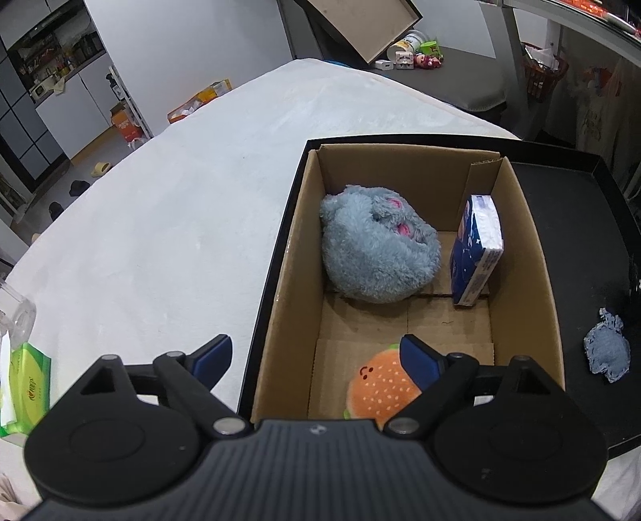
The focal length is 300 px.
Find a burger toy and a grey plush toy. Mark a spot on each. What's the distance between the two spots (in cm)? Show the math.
Burger toy: pixel (381, 388), depth ~ 16.9 cm
Grey plush toy: pixel (381, 252), depth ~ 18.5 cm
Offset across the image ~ 8.4 cm
Depth offset = 18.5 - 16.9 = 1.6 cm
Total distance = sqrt(offset across the image**2 + depth offset**2) = sqrt(8.4**2 + 1.6**2) = 8.6 cm
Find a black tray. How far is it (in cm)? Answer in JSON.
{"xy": [559, 188], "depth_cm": 26.5}
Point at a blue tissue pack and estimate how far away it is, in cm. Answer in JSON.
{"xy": [477, 250], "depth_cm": 17.0}
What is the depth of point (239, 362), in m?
0.239
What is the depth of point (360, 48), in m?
0.566
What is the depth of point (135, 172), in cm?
48.6
